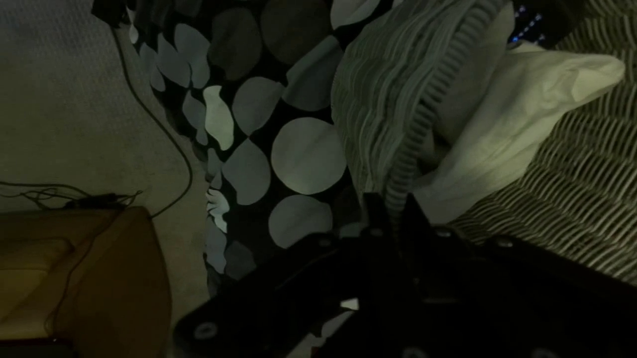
Q1. please estimate depth for the spot at (198, 281)
A1. 4.8 feet

Q2. Nearer to camera: the spot at (112, 138), or the spot at (53, 307)?
A2. The spot at (53, 307)

Q3. depth from camera for the spot at (159, 280)
A3. 4.6 feet

Q4. distance camera the spot at (75, 97)
A4. 3.9 feet

Q5. Quick one: depth of the spot at (226, 54)?
A5. 1.4 feet

